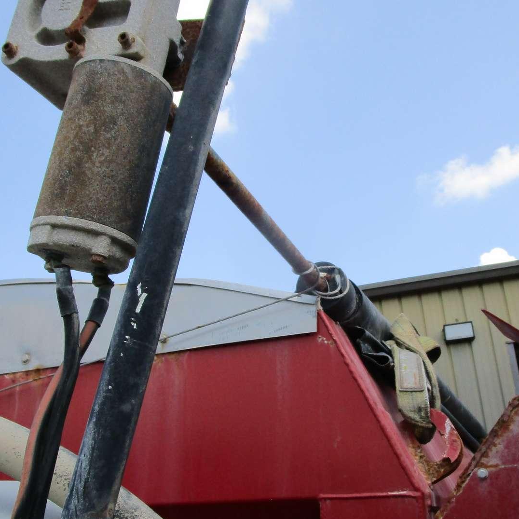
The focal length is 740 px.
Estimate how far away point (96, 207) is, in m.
0.69
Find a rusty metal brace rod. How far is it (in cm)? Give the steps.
Position in the image: (257, 215)
Edge pixels: (170, 105), (325, 290)
Size in the image = √((325 − 170)² + (290 − 105)²) = 241 px
True size ≈ 32.5 cm
Depth = focal length × true size / size in the image = 740 × 32.5 / 241 = 99.8 cm
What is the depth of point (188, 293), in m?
1.47
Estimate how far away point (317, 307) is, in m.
1.36
